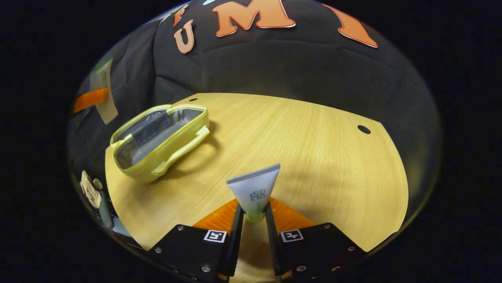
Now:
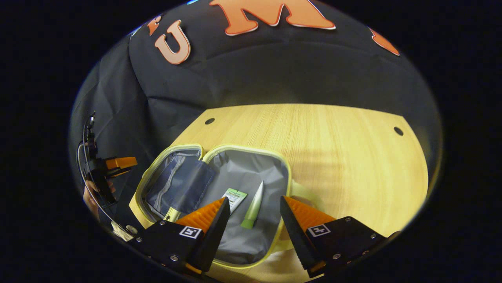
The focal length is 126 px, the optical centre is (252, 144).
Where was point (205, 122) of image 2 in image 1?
[189, 100]
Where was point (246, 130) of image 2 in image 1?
[211, 107]
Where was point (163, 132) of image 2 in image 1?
hidden
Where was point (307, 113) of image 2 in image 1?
[267, 101]
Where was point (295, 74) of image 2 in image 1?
[260, 66]
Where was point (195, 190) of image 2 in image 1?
[151, 129]
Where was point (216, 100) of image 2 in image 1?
[204, 85]
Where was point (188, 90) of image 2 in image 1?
[186, 75]
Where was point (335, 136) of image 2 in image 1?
[279, 116]
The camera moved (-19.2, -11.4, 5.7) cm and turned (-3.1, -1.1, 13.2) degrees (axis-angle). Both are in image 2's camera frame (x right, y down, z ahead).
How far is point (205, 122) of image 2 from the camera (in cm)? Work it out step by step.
In image 1: (189, 100)
Lens distortion: too large to triangulate
Estimated depth ≈ 57.9 cm
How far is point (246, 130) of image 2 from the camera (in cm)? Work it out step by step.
In image 1: (211, 107)
Lens distortion: too large to triangulate
Estimated depth ≈ 45.6 cm
